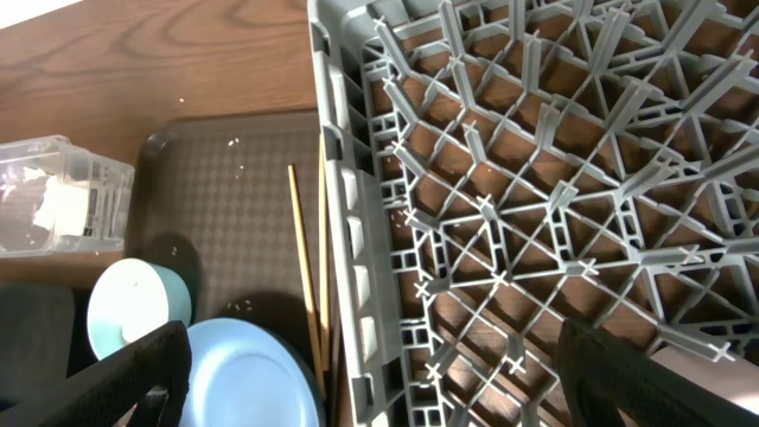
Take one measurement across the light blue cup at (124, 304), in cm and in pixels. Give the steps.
True span ~ 11.8 cm
Opposite edges: (87, 319), (183, 281)
Apparent span = sqrt((183 - 87)**2 + (319 - 281)**2) = 103 px
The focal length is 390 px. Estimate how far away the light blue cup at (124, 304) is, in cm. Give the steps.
Distance from the camera = focal length * true span / apparent span = 390 * 11.8 / 103 = 44.7 cm
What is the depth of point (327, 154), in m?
0.297
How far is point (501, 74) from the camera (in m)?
0.343
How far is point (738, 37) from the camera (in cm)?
28.8
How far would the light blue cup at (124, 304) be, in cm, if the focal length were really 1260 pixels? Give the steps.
Distance from the camera = focal length * true span / apparent span = 1260 * 11.8 / 103 = 144.3 cm
